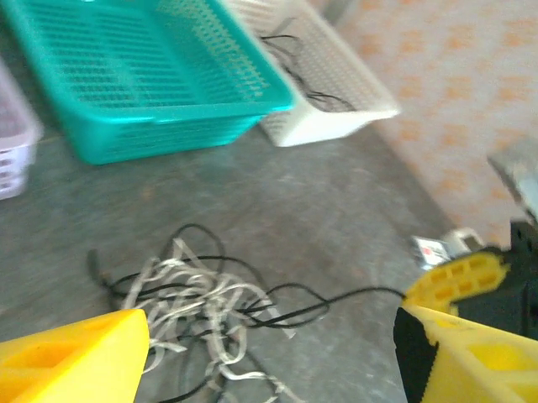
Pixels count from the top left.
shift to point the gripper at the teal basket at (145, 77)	Left by 0.168 m / up by 0.031 m.
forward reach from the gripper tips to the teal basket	0.397 m.
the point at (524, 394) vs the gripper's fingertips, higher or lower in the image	Lower.
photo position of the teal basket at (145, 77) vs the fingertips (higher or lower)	Higher.
